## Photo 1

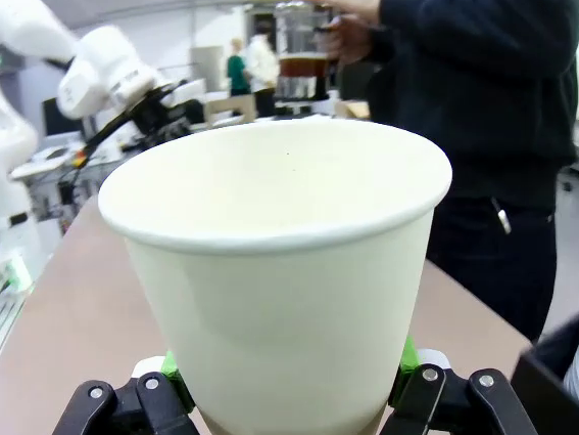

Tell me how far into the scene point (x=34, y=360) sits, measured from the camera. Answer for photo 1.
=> The depth of point (x=34, y=360) is 0.351 m.
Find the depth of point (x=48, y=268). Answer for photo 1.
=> From the lens, point (x=48, y=268) is about 0.573 m away.
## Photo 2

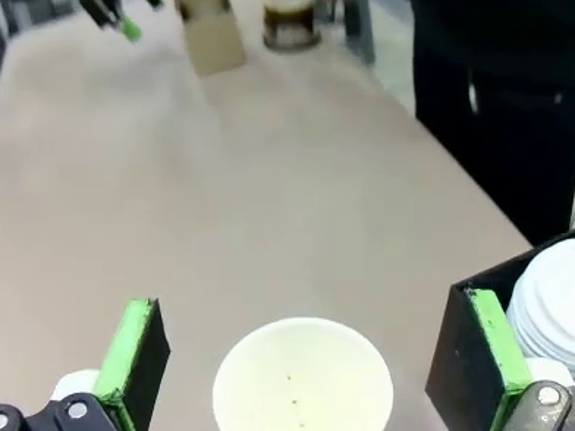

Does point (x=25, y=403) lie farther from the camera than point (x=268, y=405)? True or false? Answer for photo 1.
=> True.
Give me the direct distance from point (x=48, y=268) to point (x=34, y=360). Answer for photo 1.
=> The distance separating point (x=48, y=268) and point (x=34, y=360) is roughly 0.269 m.
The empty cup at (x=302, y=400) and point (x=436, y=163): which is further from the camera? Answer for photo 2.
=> Of the empty cup at (x=302, y=400) and point (x=436, y=163), the one farther from the camera is point (x=436, y=163).
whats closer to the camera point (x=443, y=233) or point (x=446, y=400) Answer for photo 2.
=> In the comparison between point (x=443, y=233) and point (x=446, y=400), the closer to the camera is point (x=446, y=400).
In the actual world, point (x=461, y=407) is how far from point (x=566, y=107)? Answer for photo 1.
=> The distance from point (x=461, y=407) to point (x=566, y=107) is 0.513 m.
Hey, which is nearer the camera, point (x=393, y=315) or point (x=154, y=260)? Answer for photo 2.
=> Looking at point (x=393, y=315) and point (x=154, y=260), the camera sits closer to point (x=393, y=315).
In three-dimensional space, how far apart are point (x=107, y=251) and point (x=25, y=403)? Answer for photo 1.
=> Between point (x=107, y=251) and point (x=25, y=403), the distance is 0.366 m.
